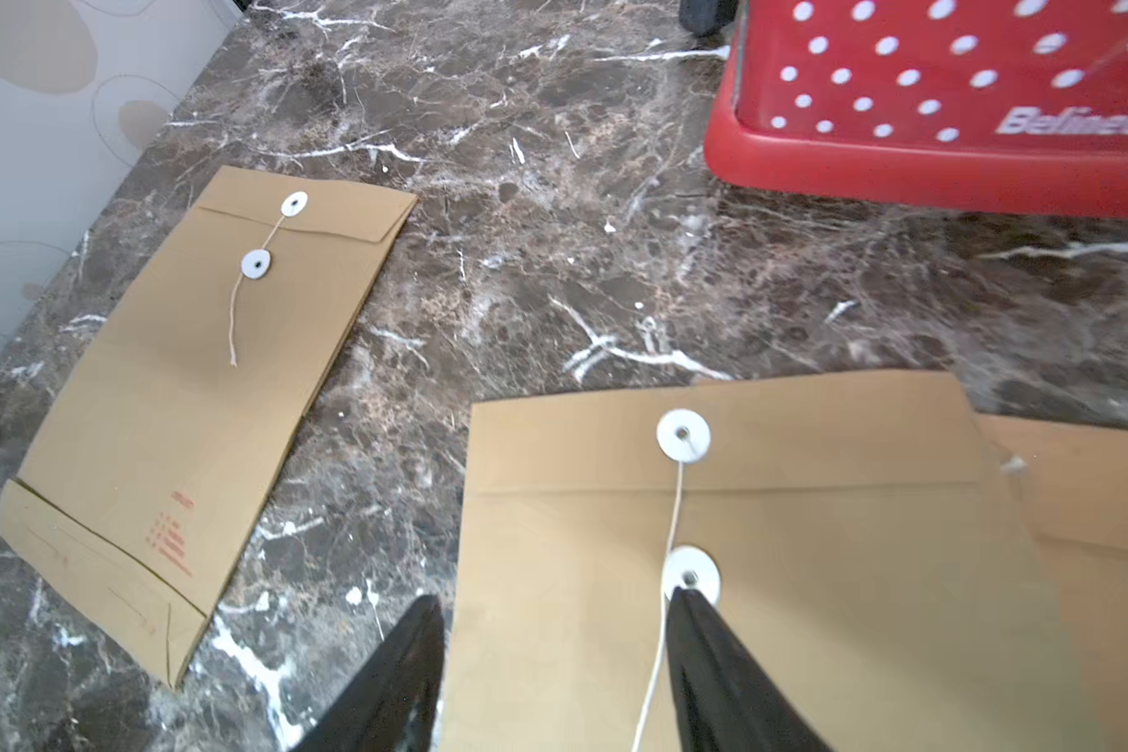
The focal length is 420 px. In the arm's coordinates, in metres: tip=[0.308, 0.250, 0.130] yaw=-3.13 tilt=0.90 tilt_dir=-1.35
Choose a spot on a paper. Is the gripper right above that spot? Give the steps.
Paper: at (130, 502)
Going straight down, the gripper lands at: (622, 591)
Offset right in the picture ≈ -0.352 m
Offset up in the picture ≈ 0.048 m
Picture right, in the arm's axes = (cos(yaw), sin(yaw)) = (cos(-3.13), sin(-3.13)) = (-1.000, -0.012)
Picture up, in the arm's axes = (-sin(yaw), cos(yaw)) = (0.012, -1.000)
Move = offset right × picture right + offset up × picture up = -0.352 × (-1.000, -0.012) + 0.048 × (0.012, -1.000) = (0.353, -0.044) m
Target = tip + move = (0.308, 0.250) + (0.353, -0.044) = (0.661, 0.206) m
Length of the move = √(0.353² + (-0.044)²) = 0.356 m
Lined up (within 0.02 m)? 0.356 ≥ 0.02, so no
